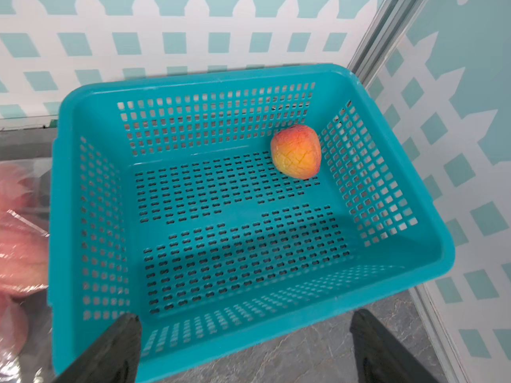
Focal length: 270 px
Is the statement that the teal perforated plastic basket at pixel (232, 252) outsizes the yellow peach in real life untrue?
No.

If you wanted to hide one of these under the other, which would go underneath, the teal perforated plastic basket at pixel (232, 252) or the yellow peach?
The yellow peach.

